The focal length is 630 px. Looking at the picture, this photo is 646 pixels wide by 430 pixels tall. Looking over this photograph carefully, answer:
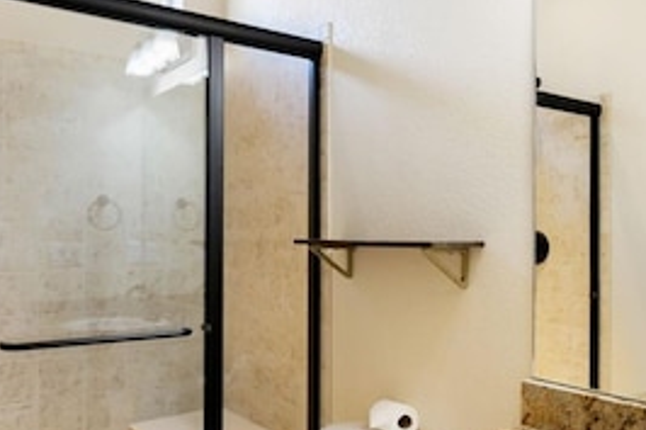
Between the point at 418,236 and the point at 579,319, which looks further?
the point at 418,236

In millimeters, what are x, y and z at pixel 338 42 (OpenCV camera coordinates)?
(66, -557, 2102)

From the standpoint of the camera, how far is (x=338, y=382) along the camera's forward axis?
2.05m

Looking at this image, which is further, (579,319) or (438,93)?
(438,93)

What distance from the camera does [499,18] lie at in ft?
4.91

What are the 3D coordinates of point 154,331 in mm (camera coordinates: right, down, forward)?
(-543, 392, 2149)

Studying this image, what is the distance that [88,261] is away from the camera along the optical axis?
2125 mm

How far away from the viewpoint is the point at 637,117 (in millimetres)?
1208

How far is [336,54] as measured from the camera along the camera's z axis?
2.12 meters

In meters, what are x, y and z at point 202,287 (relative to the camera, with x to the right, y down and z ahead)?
(-0.37, 0.24, 2.06)

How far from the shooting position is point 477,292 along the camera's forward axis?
60.1 inches

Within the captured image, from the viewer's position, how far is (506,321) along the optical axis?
1.45 m

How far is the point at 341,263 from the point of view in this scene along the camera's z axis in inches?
81.2

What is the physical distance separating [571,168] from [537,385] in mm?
478

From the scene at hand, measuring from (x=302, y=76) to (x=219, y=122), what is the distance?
35 cm

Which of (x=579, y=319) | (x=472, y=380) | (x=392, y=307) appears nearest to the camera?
(x=579, y=319)

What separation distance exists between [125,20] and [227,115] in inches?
15.6

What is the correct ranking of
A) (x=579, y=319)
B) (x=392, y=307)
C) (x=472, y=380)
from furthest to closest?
(x=392, y=307)
(x=472, y=380)
(x=579, y=319)

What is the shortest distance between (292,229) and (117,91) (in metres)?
0.72

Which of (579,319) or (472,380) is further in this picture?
(472,380)

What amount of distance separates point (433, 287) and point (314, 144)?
2.47ft

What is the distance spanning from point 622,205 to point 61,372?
1833mm

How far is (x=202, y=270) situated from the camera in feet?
6.74
